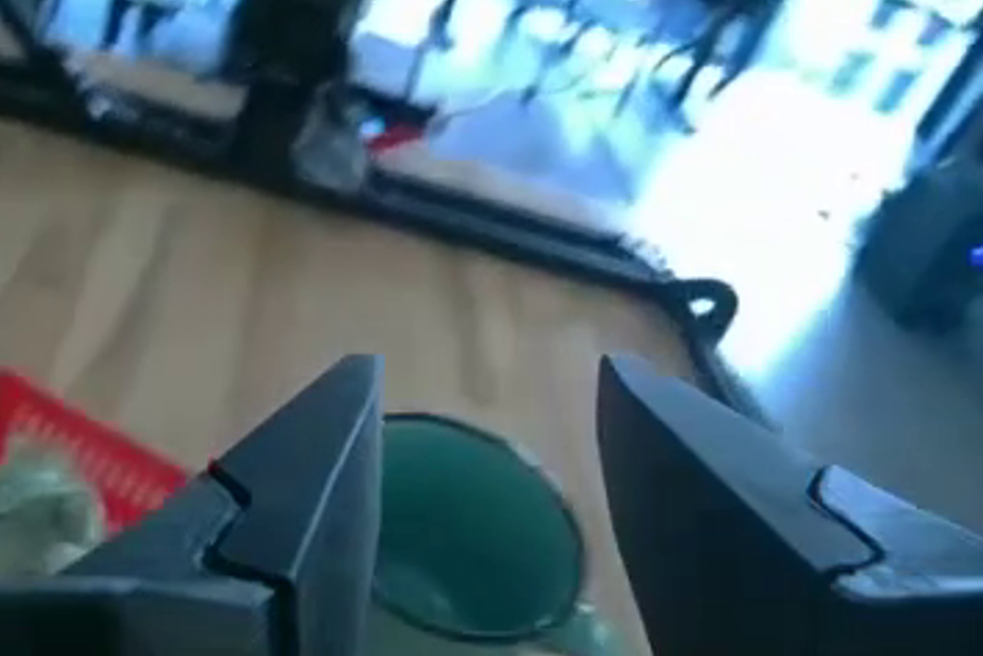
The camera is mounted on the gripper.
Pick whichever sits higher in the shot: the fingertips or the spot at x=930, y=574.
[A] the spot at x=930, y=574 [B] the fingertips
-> [B]
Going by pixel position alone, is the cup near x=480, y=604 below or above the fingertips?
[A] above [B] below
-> [B]
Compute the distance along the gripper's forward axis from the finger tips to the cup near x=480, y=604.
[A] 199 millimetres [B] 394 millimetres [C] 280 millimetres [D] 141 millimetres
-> [A]
